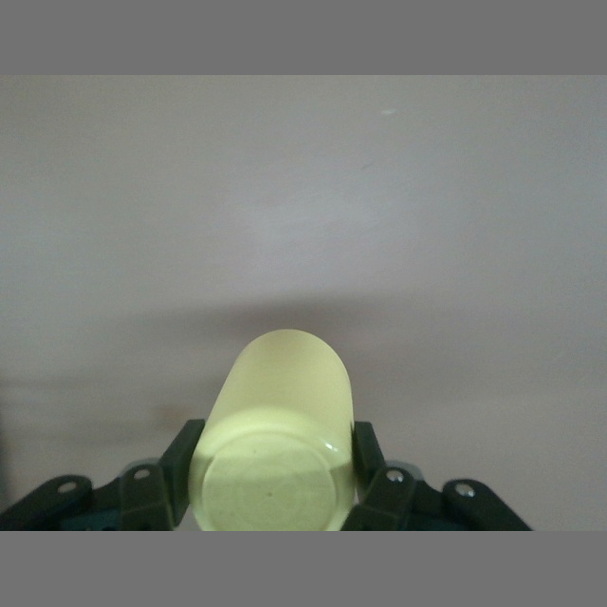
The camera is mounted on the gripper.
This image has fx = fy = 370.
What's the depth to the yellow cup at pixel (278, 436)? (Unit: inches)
4.6 inches
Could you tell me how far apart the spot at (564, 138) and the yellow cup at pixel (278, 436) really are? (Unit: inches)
13.7 inches
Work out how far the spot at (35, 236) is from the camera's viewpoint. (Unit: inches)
12.3 inches
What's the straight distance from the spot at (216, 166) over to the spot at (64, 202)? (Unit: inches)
5.2 inches
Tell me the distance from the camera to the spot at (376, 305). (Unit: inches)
12.6 inches
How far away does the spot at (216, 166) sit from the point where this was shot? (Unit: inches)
12.1 inches
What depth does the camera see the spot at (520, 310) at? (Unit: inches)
12.7 inches
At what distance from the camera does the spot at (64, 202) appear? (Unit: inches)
12.2 inches
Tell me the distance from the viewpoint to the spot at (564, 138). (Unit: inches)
12.1 inches
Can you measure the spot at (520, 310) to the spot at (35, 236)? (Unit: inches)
16.8 inches
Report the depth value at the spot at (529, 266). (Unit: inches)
12.5 inches
